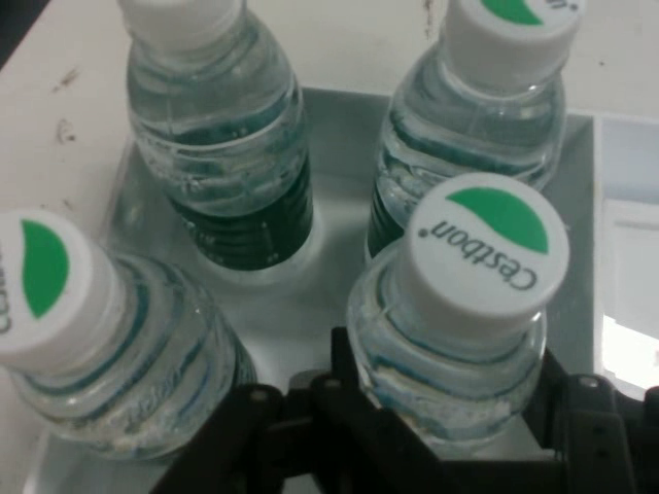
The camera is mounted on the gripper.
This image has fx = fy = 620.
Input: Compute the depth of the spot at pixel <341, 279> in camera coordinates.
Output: Approximately 0.315 metres.
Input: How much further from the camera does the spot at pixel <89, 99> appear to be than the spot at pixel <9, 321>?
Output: Depth difference is 0.241 metres.
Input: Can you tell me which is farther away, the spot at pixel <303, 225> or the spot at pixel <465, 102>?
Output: The more distant is the spot at pixel <303, 225>.
